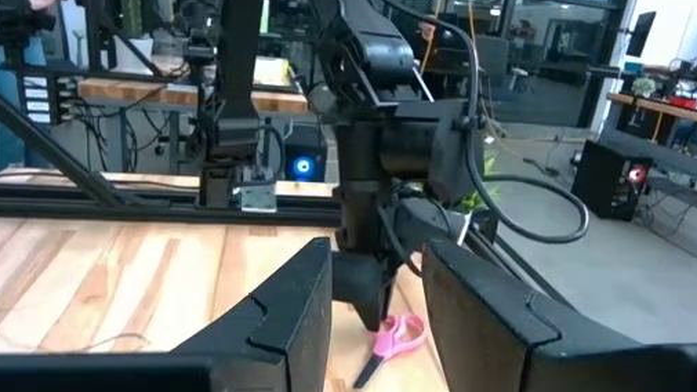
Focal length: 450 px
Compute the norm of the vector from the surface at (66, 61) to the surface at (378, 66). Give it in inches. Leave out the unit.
68.6
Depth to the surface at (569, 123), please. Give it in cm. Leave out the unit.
518.2
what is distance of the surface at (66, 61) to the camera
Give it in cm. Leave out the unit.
166.6
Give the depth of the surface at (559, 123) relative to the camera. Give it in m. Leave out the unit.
5.169
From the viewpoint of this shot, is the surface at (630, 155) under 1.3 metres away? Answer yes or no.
No
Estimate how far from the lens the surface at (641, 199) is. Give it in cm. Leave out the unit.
334.7
